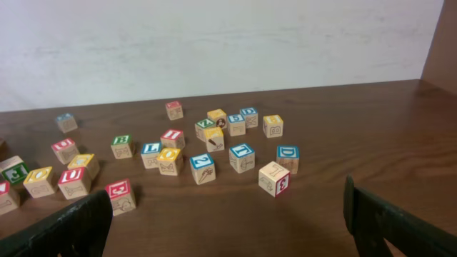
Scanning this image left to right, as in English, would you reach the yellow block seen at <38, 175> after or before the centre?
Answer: before
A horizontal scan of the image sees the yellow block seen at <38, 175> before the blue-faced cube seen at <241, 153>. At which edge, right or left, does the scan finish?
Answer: right
